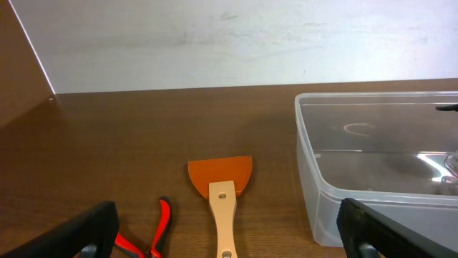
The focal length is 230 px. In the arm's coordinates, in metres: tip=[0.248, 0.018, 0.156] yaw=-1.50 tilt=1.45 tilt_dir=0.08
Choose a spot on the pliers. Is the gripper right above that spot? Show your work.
Pliers: at (123, 244)
Where the gripper would land: below the image
Error right in the image ≈ -0.126 m
Error up in the image ≈ 0.081 m
Image right, in the arm's axes = (cos(yaw), sin(yaw)) = (cos(-1.50), sin(-1.50)) = (0.071, -0.997)
Image up, in the arm's axes = (-sin(yaw), cos(yaw)) = (0.997, 0.071)
Move = error right × image right + error up × image up = -0.126 × (0.071, -0.997) + 0.081 × (0.997, 0.071) = (0.072, 0.131) m
Goal = tip + move = (0.248, 0.018) + (0.072, 0.131) = (0.320, 0.149) m
Distance to move = √(0.072² + 0.131²) = 0.149 m
Lined up (within 0.02 m)? 0.149 ≥ 0.02, so no
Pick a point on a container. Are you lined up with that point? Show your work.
Container: at (377, 139)
Where the gripper would land: below the image
Error right in the image ≈ 0.213 m
Error up in the image ≈ 0.220 m
Image right, in the arm's axes = (cos(yaw), sin(yaw)) = (cos(-1.50), sin(-1.50)) = (0.071, -0.997)
Image up, in the arm's axes = (-sin(yaw), cos(yaw)) = (0.997, 0.071)
Move = error right × image right + error up × image up = 0.213 × (0.071, -0.997) + 0.220 × (0.997, 0.071) = (0.234, -0.197) m
Goal = tip + move = (0.248, 0.018) + (0.234, -0.197) = (0.482, -0.179) m
Distance to move = √(0.234² + (-0.197)²) = 0.306 m
Lined up (within 0.02 m)? 0.306 ≥ 0.02, so no
